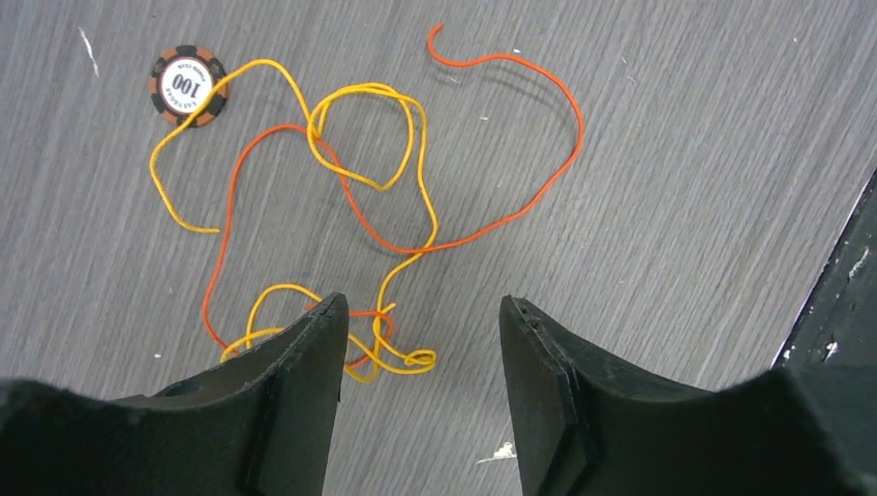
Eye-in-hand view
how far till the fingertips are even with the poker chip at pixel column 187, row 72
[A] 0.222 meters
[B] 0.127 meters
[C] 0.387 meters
[B]
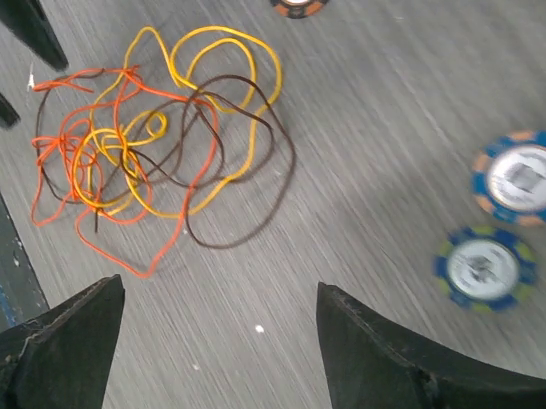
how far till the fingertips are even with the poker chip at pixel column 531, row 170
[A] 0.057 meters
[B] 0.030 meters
[A]
